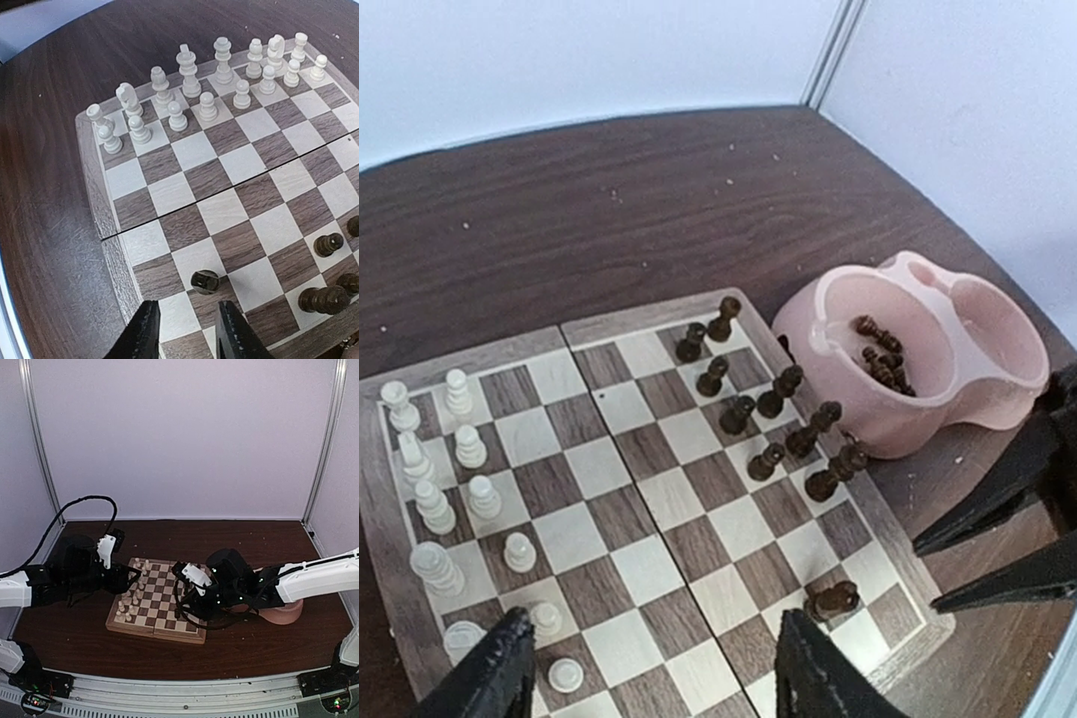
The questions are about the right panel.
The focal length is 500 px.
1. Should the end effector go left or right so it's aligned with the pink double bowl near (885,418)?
The answer is right.
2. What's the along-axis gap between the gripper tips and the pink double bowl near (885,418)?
0.213 m in the pointing direction.
